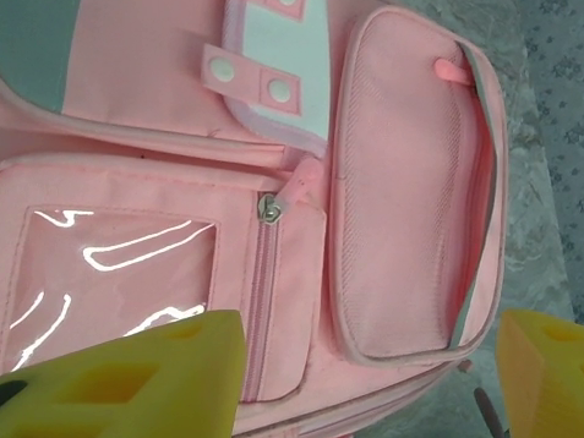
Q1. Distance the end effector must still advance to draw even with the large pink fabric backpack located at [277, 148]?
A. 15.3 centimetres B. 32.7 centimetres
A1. A.

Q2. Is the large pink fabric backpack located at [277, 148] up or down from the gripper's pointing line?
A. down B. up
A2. A.

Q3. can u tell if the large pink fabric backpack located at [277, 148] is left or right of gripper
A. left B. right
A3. A.

